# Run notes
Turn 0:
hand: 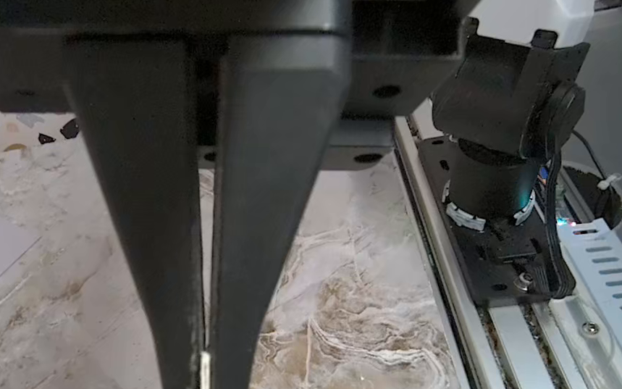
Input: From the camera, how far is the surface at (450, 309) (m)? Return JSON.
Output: {"value_m": 0.410}
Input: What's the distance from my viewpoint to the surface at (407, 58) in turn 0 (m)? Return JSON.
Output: {"value_m": 0.111}
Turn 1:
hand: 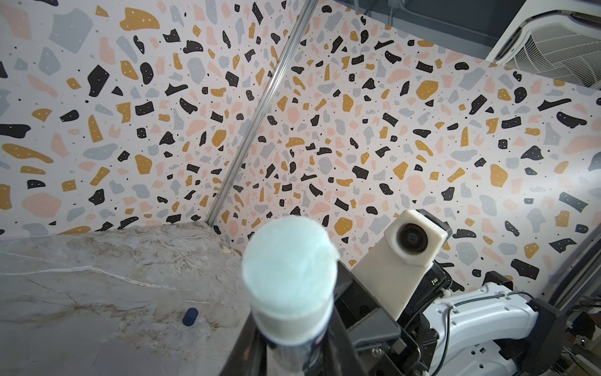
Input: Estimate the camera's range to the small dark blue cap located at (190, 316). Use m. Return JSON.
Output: {"value_m": 0.458}
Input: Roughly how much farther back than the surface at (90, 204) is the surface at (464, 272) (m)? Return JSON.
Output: {"value_m": 0.090}
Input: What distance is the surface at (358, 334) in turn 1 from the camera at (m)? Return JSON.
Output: {"value_m": 0.125}
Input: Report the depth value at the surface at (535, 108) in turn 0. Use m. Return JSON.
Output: {"value_m": 0.365}
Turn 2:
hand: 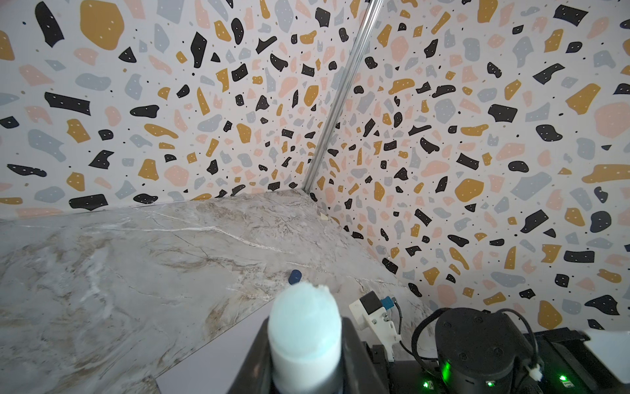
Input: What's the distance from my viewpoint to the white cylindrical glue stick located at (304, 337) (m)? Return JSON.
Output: {"value_m": 0.064}
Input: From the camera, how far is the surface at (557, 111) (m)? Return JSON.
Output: {"value_m": 0.485}
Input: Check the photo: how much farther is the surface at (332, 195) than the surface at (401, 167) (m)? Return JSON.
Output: {"value_m": 0.182}
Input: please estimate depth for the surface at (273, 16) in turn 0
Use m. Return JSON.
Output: {"value_m": 0.083}
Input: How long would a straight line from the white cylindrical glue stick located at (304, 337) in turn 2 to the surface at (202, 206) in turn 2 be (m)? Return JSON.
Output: {"value_m": 0.616}
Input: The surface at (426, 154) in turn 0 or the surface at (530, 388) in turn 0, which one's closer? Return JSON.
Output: {"value": "surface at (530, 388) in turn 0"}
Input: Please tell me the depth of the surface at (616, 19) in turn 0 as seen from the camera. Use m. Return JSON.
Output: {"value_m": 0.688}
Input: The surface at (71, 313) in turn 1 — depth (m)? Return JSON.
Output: {"value_m": 0.369}
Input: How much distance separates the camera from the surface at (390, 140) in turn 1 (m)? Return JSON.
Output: {"value_m": 0.709}
